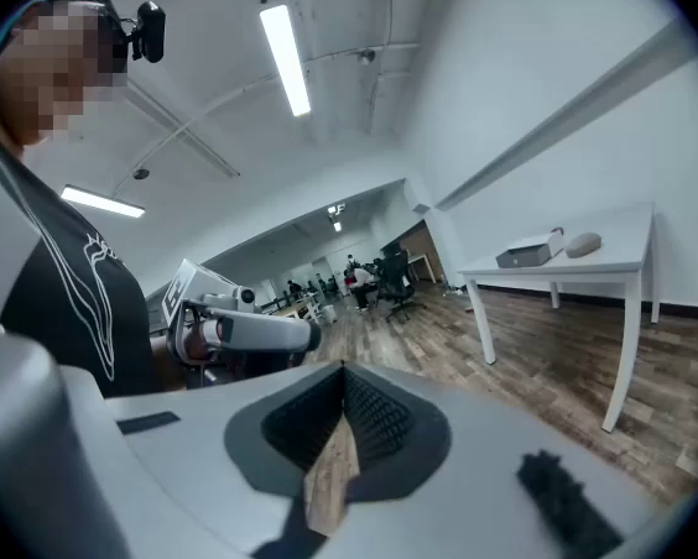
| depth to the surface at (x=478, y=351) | 1456 mm. |
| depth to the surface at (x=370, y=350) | 2306 mm. |
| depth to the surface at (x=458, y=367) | 1398 mm. |
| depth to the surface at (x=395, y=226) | 4692 mm. |
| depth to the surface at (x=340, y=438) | 1174 mm. |
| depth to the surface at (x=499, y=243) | 1795 mm. |
